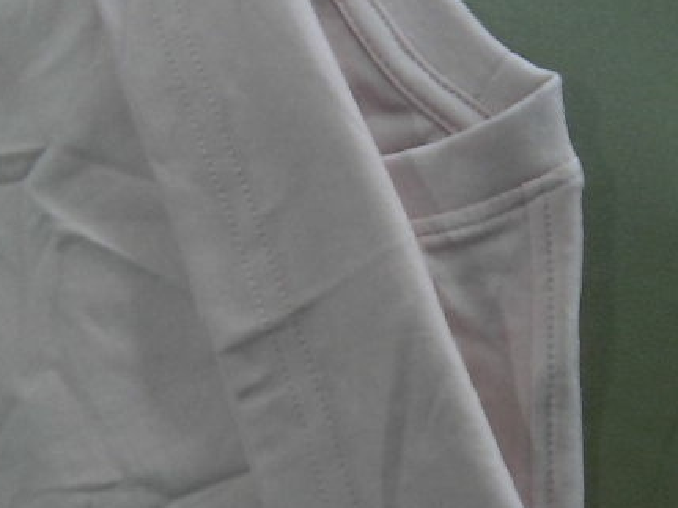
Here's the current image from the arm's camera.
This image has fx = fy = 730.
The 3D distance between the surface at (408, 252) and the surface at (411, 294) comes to one centimetre.
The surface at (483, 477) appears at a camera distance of sixteen centimetres.
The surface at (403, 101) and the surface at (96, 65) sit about eight centimetres from each other.
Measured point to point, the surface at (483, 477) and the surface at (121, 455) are eight centimetres apart.
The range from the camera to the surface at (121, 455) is seventeen centimetres.
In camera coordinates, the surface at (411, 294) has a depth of sixteen centimetres.
